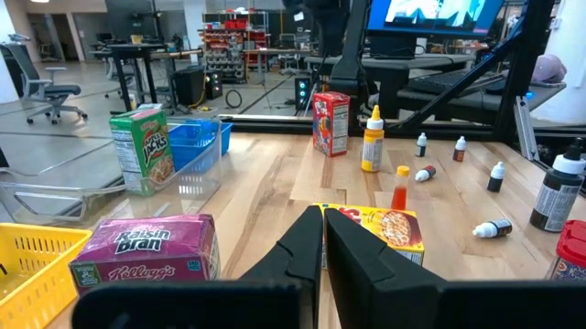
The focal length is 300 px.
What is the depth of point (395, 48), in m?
1.066
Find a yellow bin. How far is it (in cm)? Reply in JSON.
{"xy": [39, 248], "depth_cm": 32.9}
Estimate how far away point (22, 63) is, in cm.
328.1
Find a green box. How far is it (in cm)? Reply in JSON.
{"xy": [139, 128], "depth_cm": 44.4}
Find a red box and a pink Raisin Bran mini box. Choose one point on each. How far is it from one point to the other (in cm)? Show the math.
Red box: at (330, 101), depth ≈ 60.0 cm
Pink Raisin Bran mini box: at (153, 249), depth ≈ 17.6 cm
Gap across the image ≈ 24.0 cm
Depth gap = 60.0 - 17.6 = 42.4 cm
Straight-line distance = √(gap across the image² + depth gap²) = √(24.0² + 42.4²) = 48.7 cm
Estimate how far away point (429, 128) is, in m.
0.759
